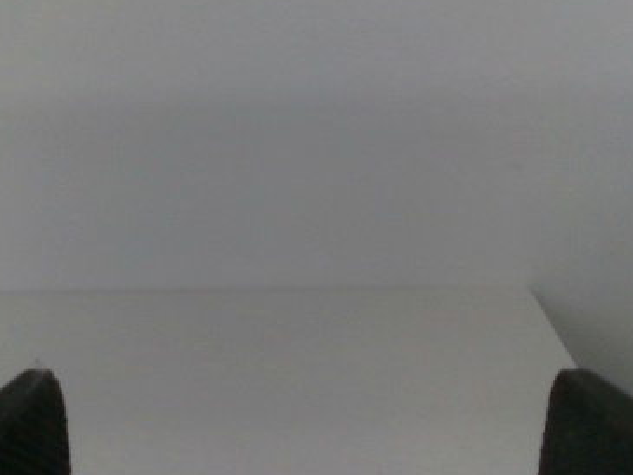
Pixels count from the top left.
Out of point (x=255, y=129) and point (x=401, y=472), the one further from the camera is point (x=255, y=129).
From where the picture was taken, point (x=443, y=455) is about 49.4 cm away.
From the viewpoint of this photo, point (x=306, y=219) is 65.7 cm away.
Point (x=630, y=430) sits 9.9 cm from the camera.
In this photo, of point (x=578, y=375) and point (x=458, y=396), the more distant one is point (x=458, y=396).
